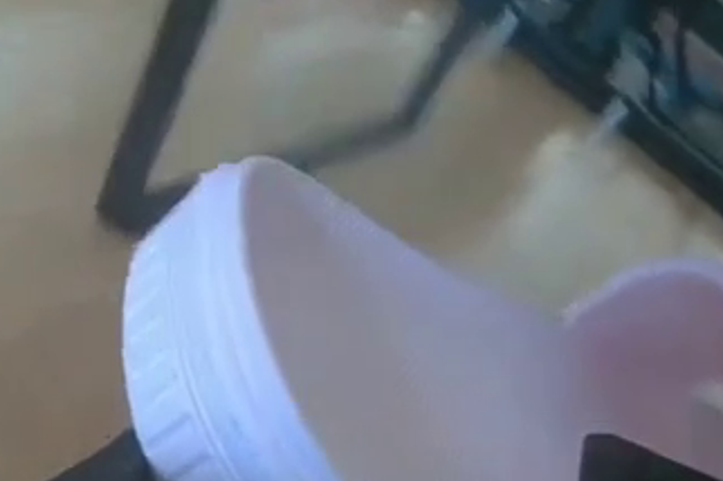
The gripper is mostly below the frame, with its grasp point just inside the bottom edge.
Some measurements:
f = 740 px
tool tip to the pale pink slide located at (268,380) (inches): 1.1
